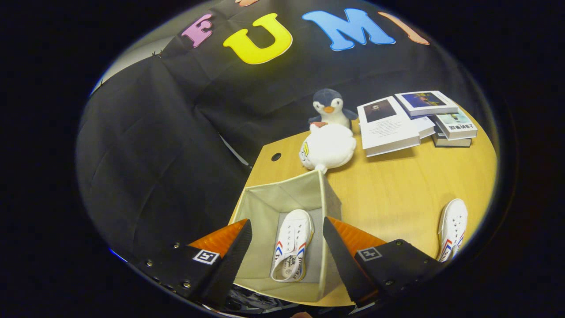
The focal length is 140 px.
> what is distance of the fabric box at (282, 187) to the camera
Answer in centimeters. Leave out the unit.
29.2
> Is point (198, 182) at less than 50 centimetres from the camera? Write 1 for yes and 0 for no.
0
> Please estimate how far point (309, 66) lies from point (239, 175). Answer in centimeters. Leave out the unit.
93.9
